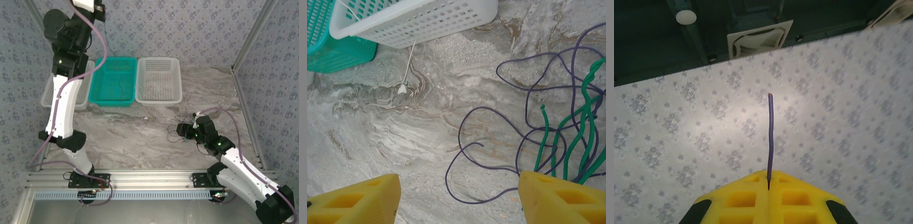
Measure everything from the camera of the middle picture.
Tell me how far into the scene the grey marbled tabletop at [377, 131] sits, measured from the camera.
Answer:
I'd say 32.0 cm.
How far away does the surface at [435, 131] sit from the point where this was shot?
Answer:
25.6 cm or so.
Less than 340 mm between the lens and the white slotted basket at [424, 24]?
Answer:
yes
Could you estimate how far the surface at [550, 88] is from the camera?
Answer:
It's about 19.5 cm away.
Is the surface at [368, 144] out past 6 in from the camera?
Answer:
yes
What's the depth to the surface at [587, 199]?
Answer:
Around 6.5 cm.
